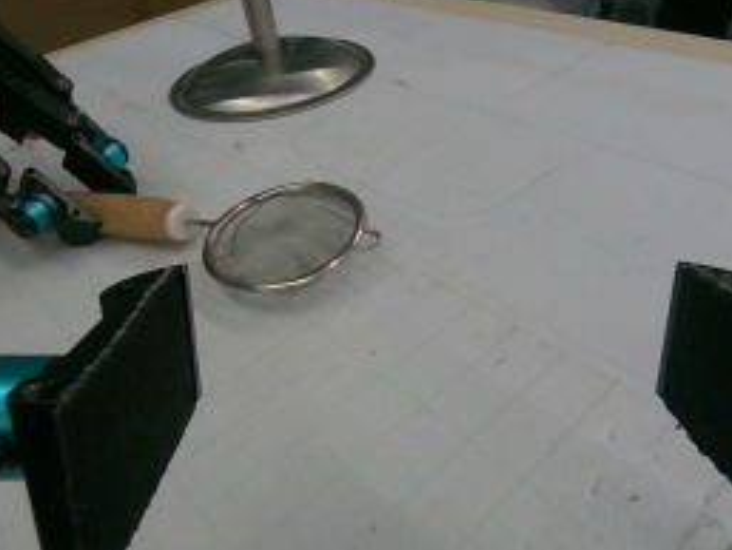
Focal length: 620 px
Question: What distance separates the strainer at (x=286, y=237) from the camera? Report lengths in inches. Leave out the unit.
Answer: 11.0

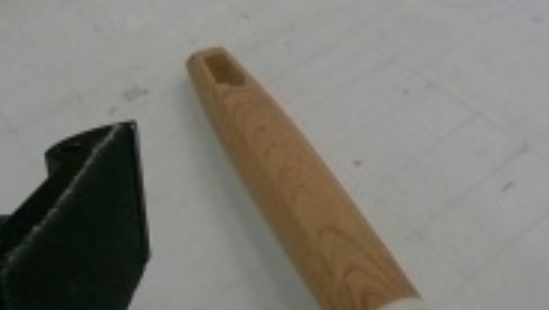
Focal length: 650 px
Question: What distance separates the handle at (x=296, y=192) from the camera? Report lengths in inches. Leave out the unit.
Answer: 6.5

